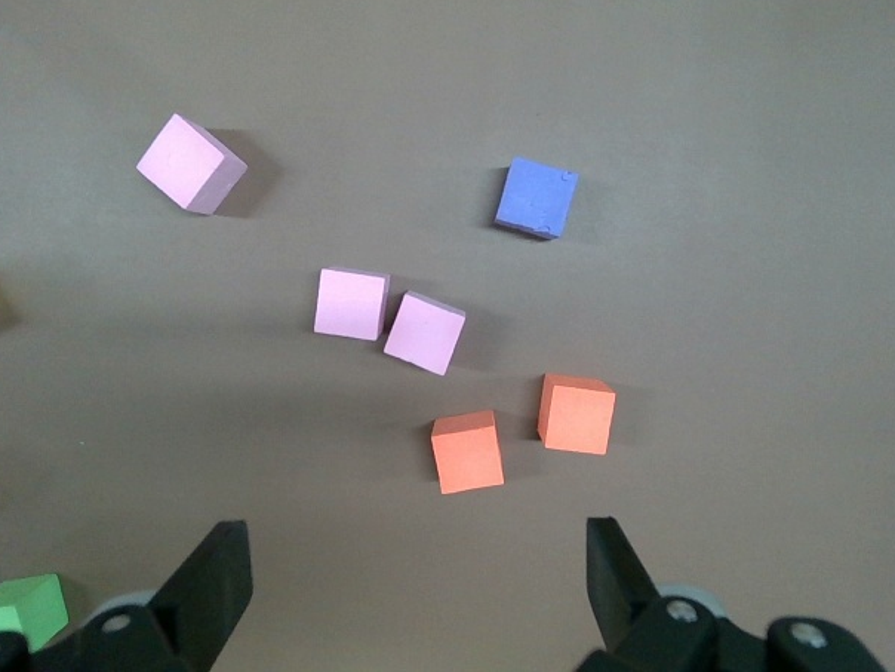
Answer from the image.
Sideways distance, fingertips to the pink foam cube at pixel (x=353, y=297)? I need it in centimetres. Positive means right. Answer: -8.1
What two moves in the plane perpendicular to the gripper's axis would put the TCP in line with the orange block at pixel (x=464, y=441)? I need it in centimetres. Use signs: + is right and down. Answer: 2.2, 10.2
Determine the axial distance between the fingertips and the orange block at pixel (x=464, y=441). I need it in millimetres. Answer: 374
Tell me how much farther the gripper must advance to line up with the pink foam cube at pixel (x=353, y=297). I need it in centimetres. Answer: 37.3
